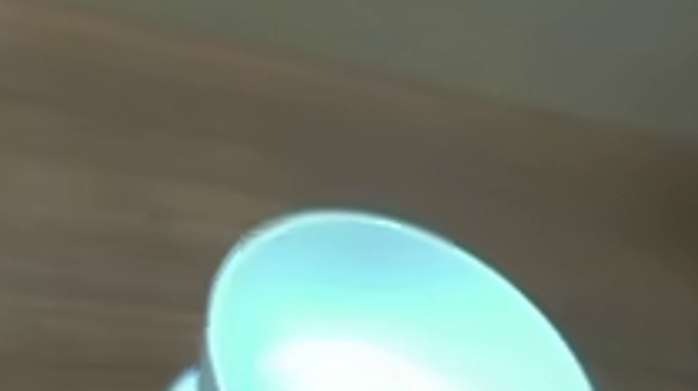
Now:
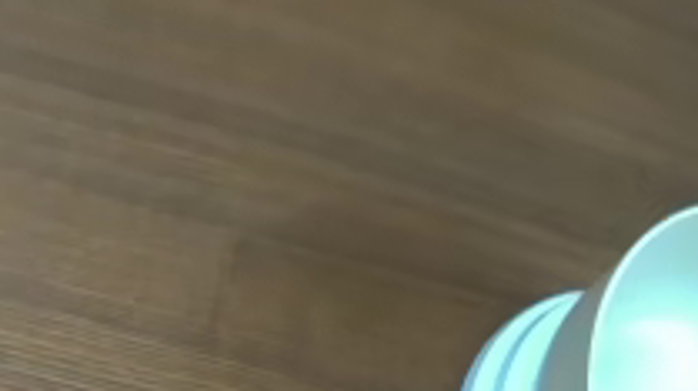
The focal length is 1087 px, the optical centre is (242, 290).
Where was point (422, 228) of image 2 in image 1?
[87, 332]
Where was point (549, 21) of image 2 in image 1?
[172, 156]
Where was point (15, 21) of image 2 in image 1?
out of view
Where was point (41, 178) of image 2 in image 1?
out of view
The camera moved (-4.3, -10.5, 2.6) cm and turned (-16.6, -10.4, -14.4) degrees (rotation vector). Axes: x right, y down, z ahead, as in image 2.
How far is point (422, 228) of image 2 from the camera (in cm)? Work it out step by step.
Same point in image 1: (87, 332)
Lens distortion: small
Without the rotation = (87, 332) rotated by (16.6, 10.4, 14.4) degrees = (318, -2)
Parallax in y = -2 - 228 = -230 px
Pixels from centre = -2 - 290 = -292 px
Depth = (focal length * move down - pixels from centre * move ahead) / parallax = (1087 * (-10.5) - (-292) * 2.6) / (-230) = (-11413.5 - (-759.2)) / (-230) = -10654.3 / (-230) = 46.3 cm
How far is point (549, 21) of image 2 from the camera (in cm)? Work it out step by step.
Same point in image 1: (172, 156)
Lens distortion: small
Without the rotation = (172, 156) rotated by (16.6, 10.4, 14.4) degrees = (453, -174)
Parallax in y = -174 - 21 = -195 px
Pixels from centre = -174 - 290 = -464 px
Depth = (focal length * move down - pixels from centre * move ahead) / parallax = (1087 * (-10.5) - (-464) * 2.6) / (-195) = (-11413.5 - (-1206.4)) / (-195) = -10207.1 / (-195) = 52.3 cm
